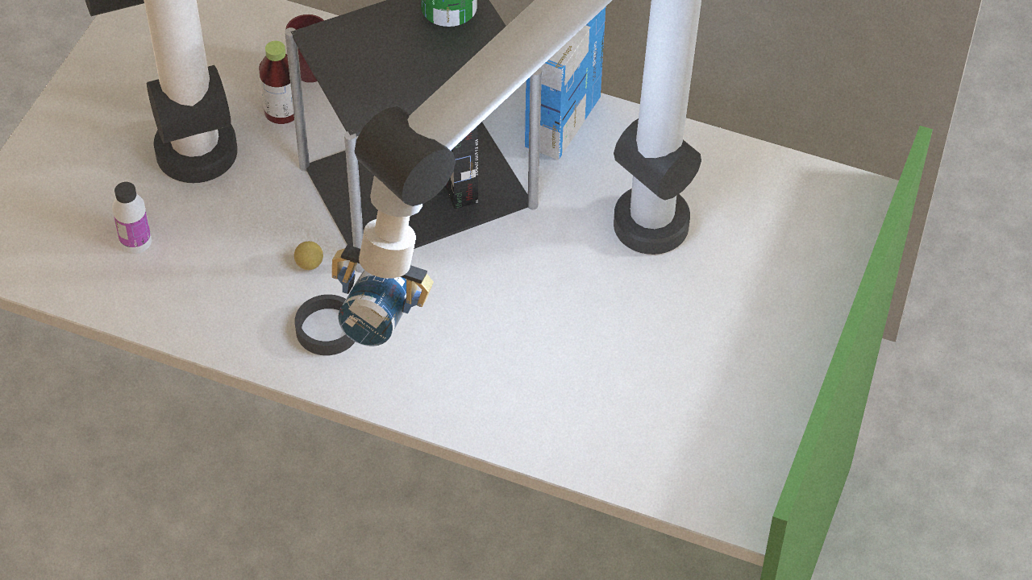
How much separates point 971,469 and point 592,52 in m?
1.20

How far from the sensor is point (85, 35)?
3486 mm

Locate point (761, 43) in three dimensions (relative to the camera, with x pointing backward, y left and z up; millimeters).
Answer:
(-3656, -414, 416)

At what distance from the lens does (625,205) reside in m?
3.23

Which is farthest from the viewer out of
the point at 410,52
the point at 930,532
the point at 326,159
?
the point at 930,532

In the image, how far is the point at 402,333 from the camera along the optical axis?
313.0cm

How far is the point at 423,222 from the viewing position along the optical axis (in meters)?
3.25

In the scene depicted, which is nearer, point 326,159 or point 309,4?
point 326,159

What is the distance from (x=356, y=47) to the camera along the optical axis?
10.062 feet

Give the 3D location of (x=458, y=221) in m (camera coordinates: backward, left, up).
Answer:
(-3.250, 0.086, 0.103)

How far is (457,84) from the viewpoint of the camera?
2680mm

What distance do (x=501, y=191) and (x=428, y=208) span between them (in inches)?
4.50

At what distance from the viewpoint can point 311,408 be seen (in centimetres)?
306.6

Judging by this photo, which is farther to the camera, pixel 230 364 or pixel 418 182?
pixel 230 364

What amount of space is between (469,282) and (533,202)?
0.553 ft

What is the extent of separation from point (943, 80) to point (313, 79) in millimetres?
1032

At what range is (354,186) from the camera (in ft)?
9.98

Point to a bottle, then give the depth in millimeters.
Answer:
[276,84], 3302 millimeters
